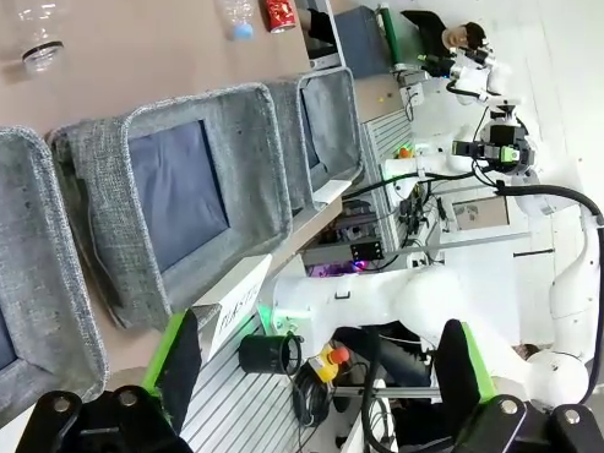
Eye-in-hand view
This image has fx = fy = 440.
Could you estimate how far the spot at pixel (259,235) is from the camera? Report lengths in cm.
about 63.7 cm

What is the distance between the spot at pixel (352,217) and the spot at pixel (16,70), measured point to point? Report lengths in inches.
about 71.5 in

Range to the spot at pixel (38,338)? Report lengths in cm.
about 33.0 cm

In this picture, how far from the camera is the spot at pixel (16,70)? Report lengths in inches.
about 13.7 in

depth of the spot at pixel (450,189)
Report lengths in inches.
about 107.4 in

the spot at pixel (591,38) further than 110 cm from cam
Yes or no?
yes

